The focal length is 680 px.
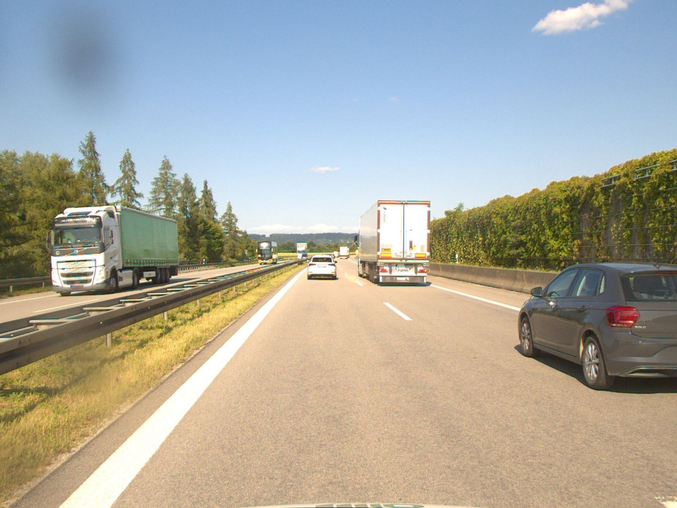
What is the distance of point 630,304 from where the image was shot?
7.45m

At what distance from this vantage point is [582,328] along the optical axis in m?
8.41

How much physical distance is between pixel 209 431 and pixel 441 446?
6.52 ft

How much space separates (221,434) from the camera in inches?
230

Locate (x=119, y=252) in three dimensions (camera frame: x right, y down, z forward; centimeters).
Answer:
(-1046, -5, 3250)

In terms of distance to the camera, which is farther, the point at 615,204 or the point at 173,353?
the point at 615,204

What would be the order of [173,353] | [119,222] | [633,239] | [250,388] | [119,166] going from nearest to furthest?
[250,388] → [173,353] → [633,239] → [119,222] → [119,166]

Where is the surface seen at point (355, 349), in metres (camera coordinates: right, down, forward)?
(0.27, 1.47, 11.05)

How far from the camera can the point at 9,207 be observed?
3986 cm

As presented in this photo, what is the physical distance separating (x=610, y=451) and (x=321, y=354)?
5596 millimetres

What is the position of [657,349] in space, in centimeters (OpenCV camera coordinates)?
(311, 89, 668)

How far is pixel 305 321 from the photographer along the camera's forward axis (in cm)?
1563

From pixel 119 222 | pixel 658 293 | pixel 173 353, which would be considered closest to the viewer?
pixel 658 293

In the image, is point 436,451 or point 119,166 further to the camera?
point 119,166

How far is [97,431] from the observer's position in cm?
589

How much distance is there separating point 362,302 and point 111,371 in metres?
13.8

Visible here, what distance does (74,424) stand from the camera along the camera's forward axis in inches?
237

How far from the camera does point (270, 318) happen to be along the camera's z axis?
1628cm

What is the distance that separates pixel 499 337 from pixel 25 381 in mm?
8306

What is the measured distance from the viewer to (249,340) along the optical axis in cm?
1209

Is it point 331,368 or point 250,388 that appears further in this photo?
point 331,368

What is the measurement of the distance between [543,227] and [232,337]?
22.6 metres

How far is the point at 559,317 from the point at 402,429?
13.8ft
